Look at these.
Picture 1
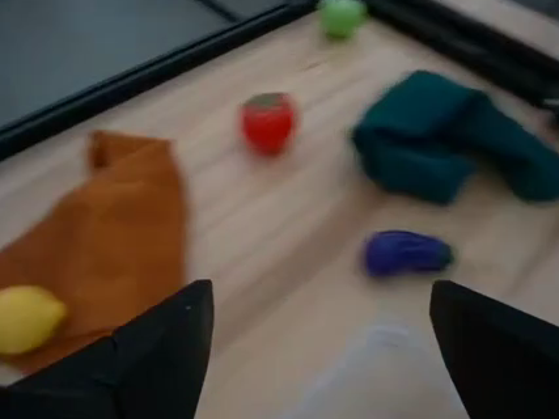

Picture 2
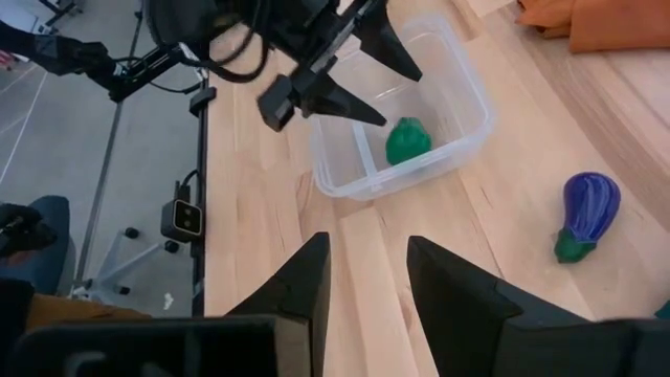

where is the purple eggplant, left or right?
right
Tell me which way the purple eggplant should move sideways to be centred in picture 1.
left
